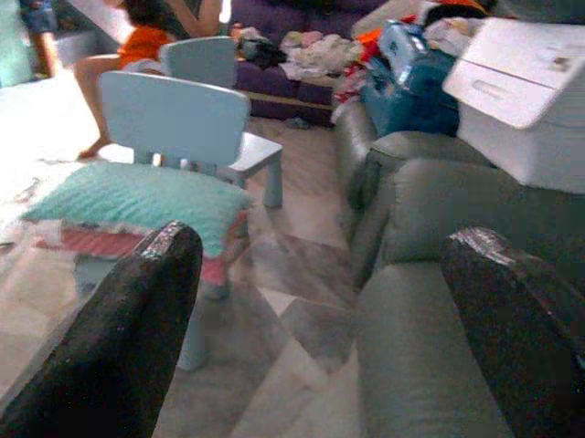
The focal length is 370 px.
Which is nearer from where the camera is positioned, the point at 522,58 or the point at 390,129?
the point at 522,58

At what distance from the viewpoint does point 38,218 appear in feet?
2.603

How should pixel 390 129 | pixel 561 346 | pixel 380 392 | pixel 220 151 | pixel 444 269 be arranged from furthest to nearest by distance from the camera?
pixel 390 129 > pixel 220 151 > pixel 380 392 > pixel 444 269 > pixel 561 346

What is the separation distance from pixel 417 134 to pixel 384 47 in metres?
0.572

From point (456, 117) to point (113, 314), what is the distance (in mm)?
1157

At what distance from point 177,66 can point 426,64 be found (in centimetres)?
78.0

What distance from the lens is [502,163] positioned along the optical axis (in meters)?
0.864

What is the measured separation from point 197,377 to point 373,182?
2.387 ft

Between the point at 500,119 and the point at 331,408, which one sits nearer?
the point at 500,119

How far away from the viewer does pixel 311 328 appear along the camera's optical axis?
1156mm

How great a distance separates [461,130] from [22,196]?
1636 mm

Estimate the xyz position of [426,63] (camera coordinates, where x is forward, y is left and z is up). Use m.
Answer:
(1.035, -0.372, 0.420)

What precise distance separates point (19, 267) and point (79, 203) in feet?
2.018

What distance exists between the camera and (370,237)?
1099 mm

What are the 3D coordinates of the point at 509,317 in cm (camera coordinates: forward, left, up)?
(7.4, -4.3, -2.0)

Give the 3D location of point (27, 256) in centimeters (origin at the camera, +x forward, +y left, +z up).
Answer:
(125.1, 88.3, -14.0)

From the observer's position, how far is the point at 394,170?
955 mm

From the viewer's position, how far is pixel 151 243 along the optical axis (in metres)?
0.083

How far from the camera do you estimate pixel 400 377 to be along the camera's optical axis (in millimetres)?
596

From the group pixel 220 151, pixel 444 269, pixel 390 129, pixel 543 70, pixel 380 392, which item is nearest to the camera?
pixel 444 269

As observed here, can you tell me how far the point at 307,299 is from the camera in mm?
1250

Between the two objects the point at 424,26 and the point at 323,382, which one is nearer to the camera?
the point at 323,382

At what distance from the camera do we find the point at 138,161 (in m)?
0.989
